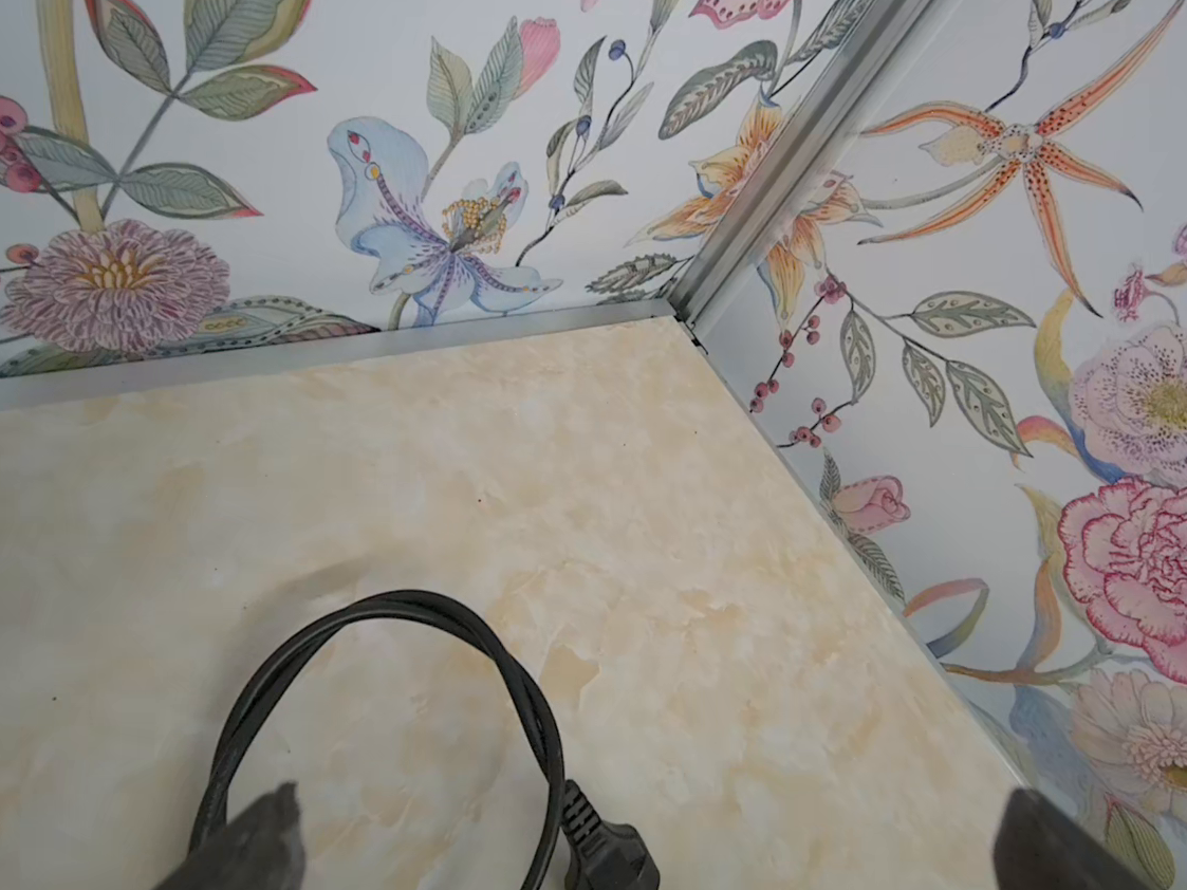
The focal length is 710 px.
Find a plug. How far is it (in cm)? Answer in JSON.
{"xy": [610, 876], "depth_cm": 29.1}
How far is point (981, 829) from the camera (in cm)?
46.9
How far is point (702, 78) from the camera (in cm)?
48.2
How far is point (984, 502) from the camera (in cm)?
58.0
